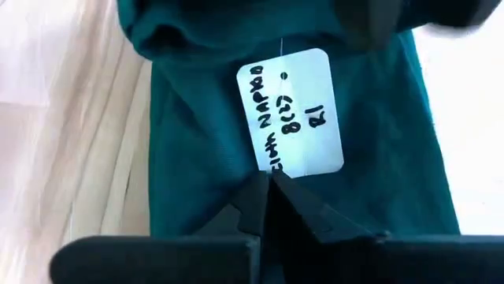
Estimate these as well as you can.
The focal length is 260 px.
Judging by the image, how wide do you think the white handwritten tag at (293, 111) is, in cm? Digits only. 3.6
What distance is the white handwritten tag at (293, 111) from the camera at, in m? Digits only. 0.104
